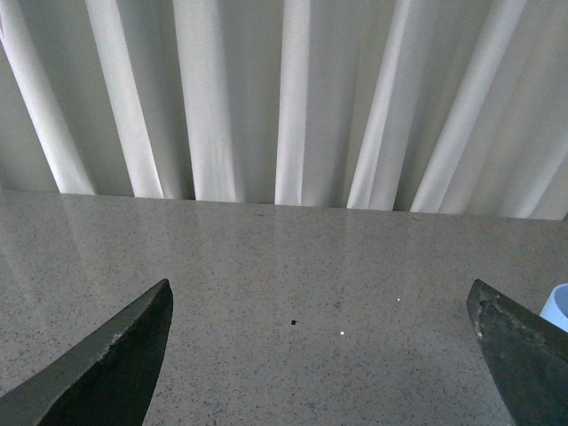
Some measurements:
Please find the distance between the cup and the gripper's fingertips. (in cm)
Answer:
about 32.5 cm
